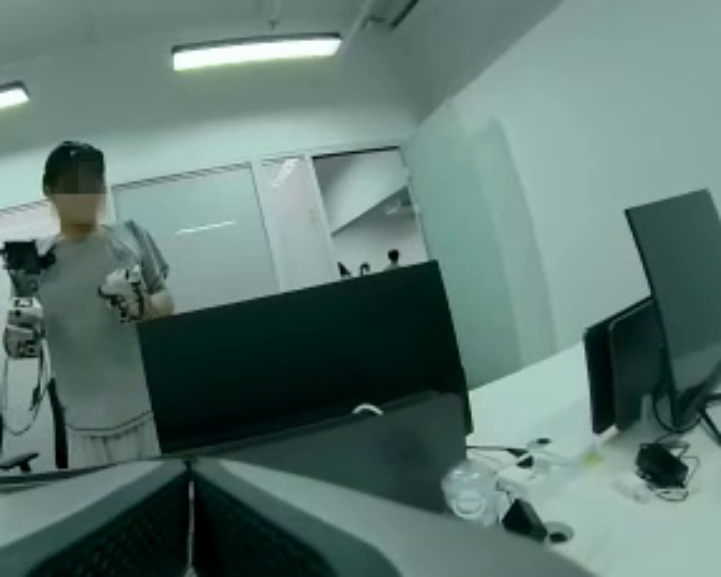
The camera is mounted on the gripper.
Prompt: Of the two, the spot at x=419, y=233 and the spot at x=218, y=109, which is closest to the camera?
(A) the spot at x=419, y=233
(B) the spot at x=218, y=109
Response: (B)

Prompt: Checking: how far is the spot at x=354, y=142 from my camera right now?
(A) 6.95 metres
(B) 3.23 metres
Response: (B)

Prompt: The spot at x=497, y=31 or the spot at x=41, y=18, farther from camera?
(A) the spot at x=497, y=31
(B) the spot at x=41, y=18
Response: (A)

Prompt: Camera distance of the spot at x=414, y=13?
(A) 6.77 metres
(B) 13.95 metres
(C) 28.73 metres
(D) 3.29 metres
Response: (D)

